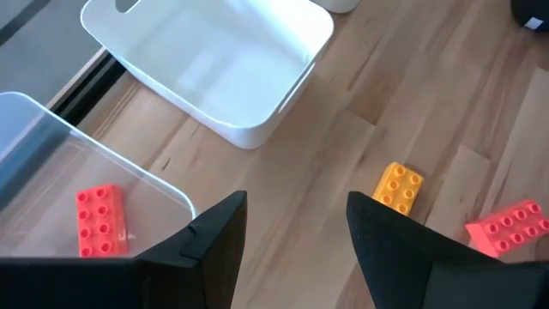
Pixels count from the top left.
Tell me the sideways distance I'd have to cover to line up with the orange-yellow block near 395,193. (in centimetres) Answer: right: 10.1 centimetres
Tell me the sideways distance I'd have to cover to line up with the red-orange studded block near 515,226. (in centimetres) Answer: right: 20.9 centimetres
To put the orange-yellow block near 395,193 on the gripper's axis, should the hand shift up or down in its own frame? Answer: down
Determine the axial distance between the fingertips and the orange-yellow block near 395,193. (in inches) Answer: 5.3 inches
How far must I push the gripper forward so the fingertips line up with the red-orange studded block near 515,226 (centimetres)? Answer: 11.9 centimetres
